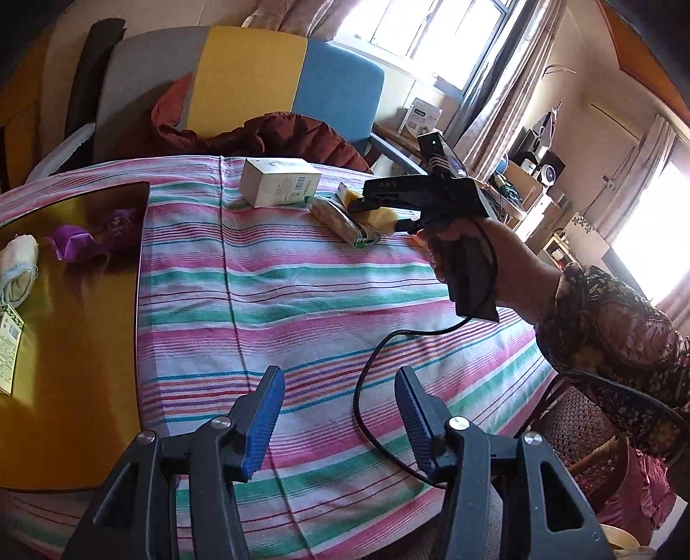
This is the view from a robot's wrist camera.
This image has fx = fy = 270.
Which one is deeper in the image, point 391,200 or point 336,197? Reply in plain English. Between point 336,197 and point 391,200, the greater distance from the camera belongs to point 336,197.
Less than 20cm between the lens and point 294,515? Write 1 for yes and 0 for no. 1
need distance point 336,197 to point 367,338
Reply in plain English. The real-world distance between point 336,197 and point 367,338 is approximately 27.3cm.
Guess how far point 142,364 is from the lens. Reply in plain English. The estimated depth of point 142,364 from the camera is 10.7cm.
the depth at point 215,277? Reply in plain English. From the lens, point 215,277 is about 22.0cm away.
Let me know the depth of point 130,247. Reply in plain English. Judging by eye, point 130,247 is 19.5cm from the camera.
